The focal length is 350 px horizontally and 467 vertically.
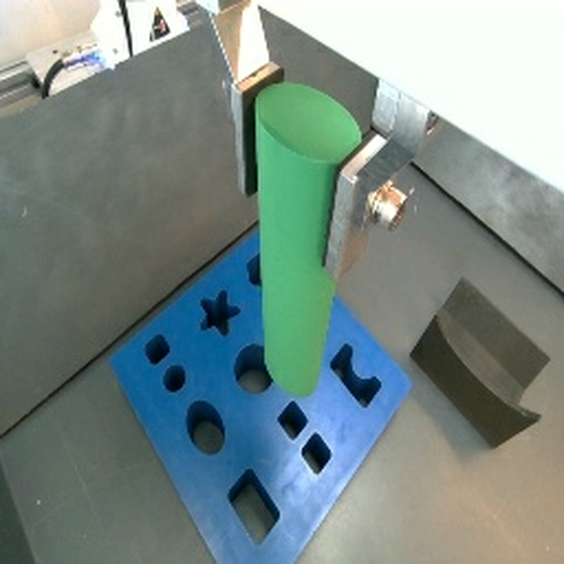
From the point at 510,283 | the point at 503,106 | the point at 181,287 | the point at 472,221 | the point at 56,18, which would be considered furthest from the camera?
the point at 56,18

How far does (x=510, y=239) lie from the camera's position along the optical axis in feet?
1.72

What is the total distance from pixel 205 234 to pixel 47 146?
193 mm

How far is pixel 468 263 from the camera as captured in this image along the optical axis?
51.3cm

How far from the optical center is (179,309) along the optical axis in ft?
1.28

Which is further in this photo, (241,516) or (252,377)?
(252,377)

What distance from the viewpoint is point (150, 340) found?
37.2cm

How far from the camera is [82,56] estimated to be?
68.1 centimetres

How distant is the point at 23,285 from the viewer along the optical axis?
1.176ft

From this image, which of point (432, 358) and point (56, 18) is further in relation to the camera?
point (56, 18)

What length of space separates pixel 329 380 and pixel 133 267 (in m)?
0.25

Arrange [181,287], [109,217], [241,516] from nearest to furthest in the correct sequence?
1. [241,516]
2. [109,217]
3. [181,287]

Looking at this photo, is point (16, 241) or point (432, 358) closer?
point (16, 241)

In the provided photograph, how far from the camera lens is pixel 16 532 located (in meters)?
0.32

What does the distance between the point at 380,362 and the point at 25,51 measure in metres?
0.81

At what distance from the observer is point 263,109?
131mm

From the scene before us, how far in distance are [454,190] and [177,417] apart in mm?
503

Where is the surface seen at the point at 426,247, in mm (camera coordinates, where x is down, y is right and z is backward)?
(-42, 229, -521)

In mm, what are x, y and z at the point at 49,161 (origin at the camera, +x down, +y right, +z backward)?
(-97, -239, -361)

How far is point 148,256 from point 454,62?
1.350 ft

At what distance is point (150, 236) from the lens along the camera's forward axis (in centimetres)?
42.9

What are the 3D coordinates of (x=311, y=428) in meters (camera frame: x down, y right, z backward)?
(0.107, 0.036, -0.341)

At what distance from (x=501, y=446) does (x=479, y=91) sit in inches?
16.98
